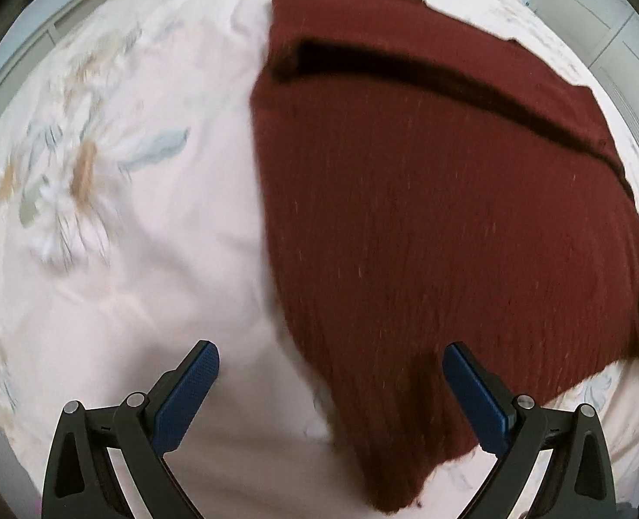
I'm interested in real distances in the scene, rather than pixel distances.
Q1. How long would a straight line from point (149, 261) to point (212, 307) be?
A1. 4.9 centimeters.

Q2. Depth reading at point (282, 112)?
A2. 15.5 centimeters.

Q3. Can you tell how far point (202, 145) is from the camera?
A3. 15.4 centimeters.

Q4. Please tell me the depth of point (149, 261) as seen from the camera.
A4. 13.3 centimeters.

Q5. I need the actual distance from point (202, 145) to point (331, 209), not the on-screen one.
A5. 9.8 centimeters.

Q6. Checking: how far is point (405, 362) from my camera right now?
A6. 11.7 centimeters.

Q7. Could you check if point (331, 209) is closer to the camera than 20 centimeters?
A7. Yes.

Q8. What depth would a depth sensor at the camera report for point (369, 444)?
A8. 10.6 centimeters.

